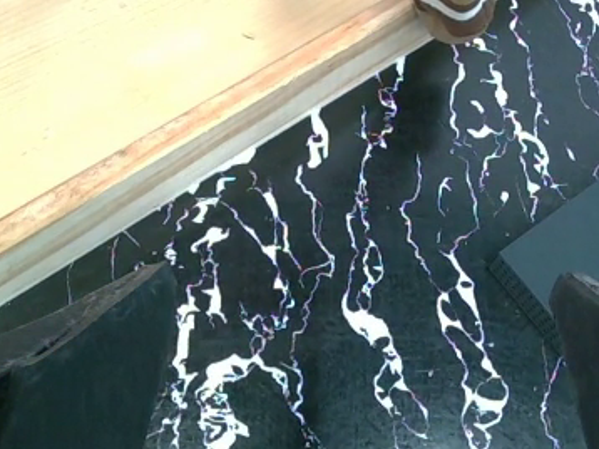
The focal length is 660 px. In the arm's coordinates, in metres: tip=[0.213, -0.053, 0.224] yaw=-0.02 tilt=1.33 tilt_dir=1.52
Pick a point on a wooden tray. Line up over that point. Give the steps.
Wooden tray: pixel (76, 29)
Spot straight below the gripper: (323, 422)
Error right in the image ≈ -0.173 m
Error up in the image ≈ 0.238 m
Image right, in the arm's axes = (cos(yaw), sin(yaw)) = (cos(-0.02), sin(-0.02)) = (1.000, -0.020)
Image up, in the arm's axes = (-sin(yaw), cos(yaw)) = (0.020, 1.000)
Move = error right × image right + error up × image up = -0.173 × (1.000, -0.020) + 0.238 × (0.020, 1.000) = (-0.168, 0.241) m
Target = tip + move = (0.213, -0.053) + (-0.168, 0.241) = (0.045, 0.188) m
Distance to move = √((-0.168)² + 0.241²) = 0.294 m
Already lined up (within 0.02 m)? 0.294 ≥ 0.02, so no
